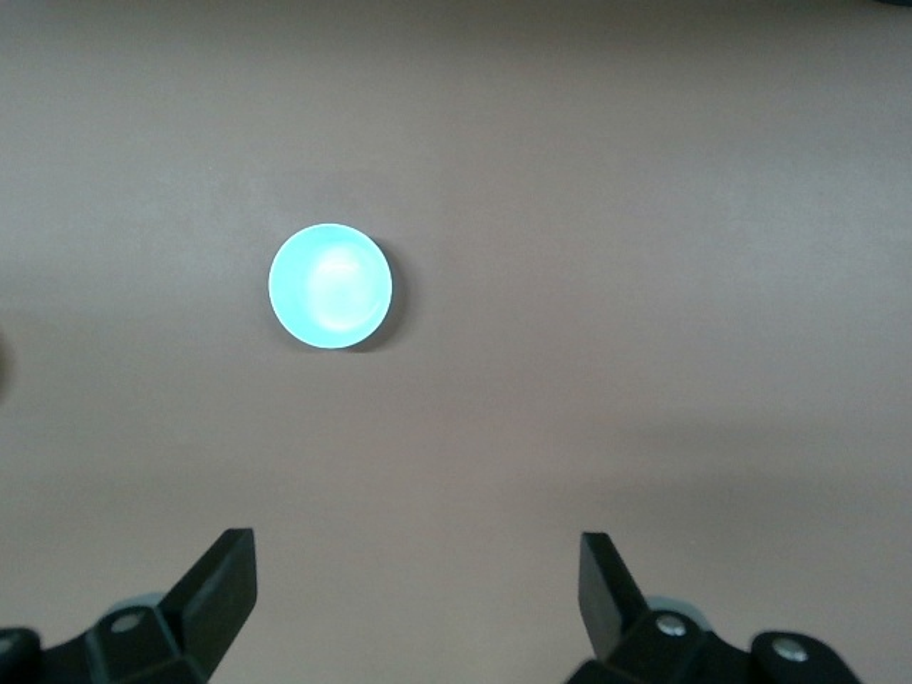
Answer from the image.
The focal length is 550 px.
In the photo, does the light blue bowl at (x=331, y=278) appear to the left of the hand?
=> Yep
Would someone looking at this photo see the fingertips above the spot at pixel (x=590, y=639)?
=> Yep
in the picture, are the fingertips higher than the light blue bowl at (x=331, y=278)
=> Nope
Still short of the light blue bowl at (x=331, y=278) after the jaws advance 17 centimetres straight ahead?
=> Yep
